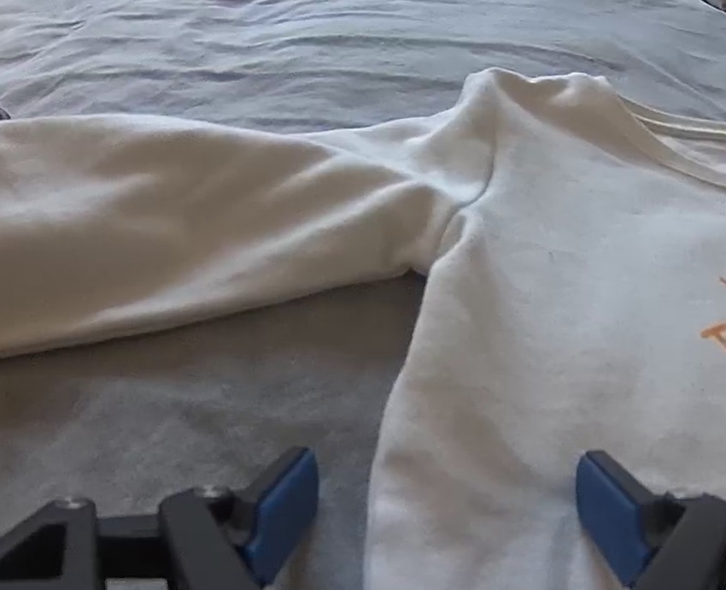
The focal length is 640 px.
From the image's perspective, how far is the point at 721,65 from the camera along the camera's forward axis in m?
0.426

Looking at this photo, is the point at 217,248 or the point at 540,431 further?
the point at 217,248

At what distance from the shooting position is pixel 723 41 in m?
0.470

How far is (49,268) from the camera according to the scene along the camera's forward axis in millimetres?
190

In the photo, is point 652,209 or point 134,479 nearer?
point 134,479

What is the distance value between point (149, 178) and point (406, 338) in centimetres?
10.8

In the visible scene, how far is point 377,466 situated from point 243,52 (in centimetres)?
31.0

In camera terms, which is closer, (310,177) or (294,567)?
(294,567)

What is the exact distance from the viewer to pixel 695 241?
0.234 m

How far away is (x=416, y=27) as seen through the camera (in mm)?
422

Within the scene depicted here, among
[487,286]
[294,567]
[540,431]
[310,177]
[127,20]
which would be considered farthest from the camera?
[127,20]

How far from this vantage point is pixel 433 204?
0.702 feet

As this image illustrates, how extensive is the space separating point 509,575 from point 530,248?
12.3cm

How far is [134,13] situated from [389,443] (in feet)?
1.431

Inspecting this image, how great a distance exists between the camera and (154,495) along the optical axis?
15.3 cm

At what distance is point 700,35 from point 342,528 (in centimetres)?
53.0

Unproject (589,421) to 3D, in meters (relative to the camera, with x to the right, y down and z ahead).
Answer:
(0.063, 0.035, 0.168)

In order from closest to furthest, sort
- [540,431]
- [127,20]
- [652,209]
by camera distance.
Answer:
[540,431]
[652,209]
[127,20]

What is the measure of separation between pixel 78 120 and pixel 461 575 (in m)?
0.206

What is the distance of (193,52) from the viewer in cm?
38.2

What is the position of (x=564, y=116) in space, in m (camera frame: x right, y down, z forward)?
(0.099, -0.090, 0.300)

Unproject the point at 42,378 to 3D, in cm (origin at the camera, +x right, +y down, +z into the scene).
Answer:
(-10.1, 2.5, 18.1)

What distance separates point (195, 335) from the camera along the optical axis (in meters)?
0.197
